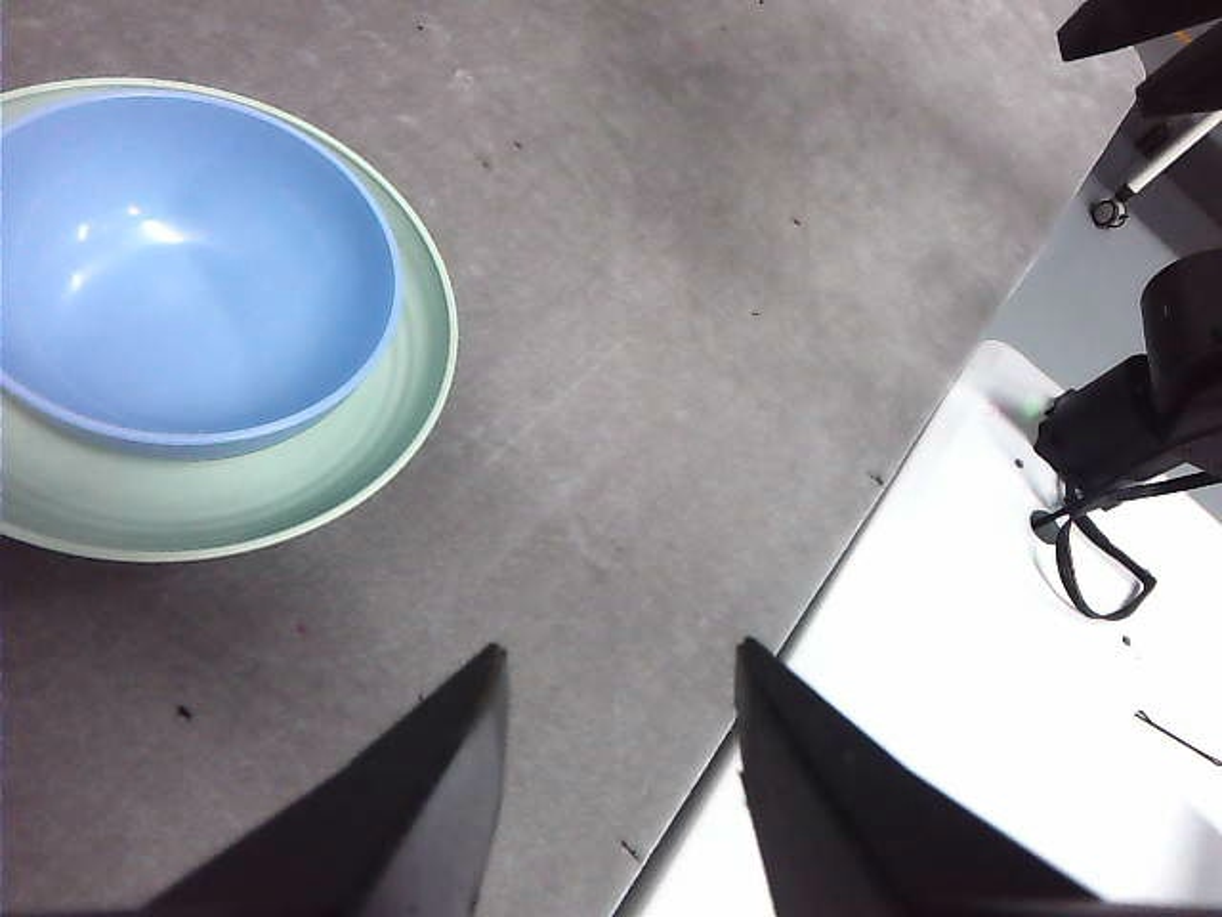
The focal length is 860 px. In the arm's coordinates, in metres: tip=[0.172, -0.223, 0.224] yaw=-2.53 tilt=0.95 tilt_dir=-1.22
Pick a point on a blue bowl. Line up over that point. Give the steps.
Blue bowl: pixel (201, 268)
Spot straight below the gripper: (424, 852)
Error right in the image ≈ -0.108 m
Error up in the image ≈ 0.187 m
Image right, in the arm's axes = (cos(yaw), sin(yaw)) = (cos(-2.53), sin(-2.53)) = (-0.819, -0.574)
Image up, in the arm's axes = (-sin(yaw), cos(yaw)) = (0.574, -0.819)
Move = error right · image right + error up · image up = -0.108 · (-0.819, -0.574) + 0.187 · (0.574, -0.819) = (0.196, -0.091) m
New position = tip + move = (0.172, -0.223) + (0.196, -0.091) = (0.368, -0.314) m
Length of the move = √(0.196² + (-0.091)²) = 0.216 m
Lined up already (within 0.02 m)? 0.216 ≥ 0.02, so no
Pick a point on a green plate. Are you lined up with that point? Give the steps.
Green plate: pixel (83, 497)
Spot straight below the gripper: (424, 852)
Error right in the image ≈ -0.118 m
Error up in the image ≈ 0.086 m
Image right, in the arm's axes = (cos(yaw), sin(yaw)) = (cos(-2.53), sin(-2.53)) = (-0.819, -0.574)
Image up, in the arm's axes = (-sin(yaw), cos(yaw)) = (0.574, -0.819)
Move = error right · image right + error up · image up = -0.118 · (-0.819, -0.574) + 0.086 · (0.574, -0.819) = (0.146, -0.003) m
New position = tip + move = (0.172, -0.223) + (0.146, -0.003) = (0.318, -0.226) m
Length of the move = √(0.146² + (-0.003)²) = 0.146 m
Lined up (within 0.02 m)? 0.146 ≥ 0.02, so no
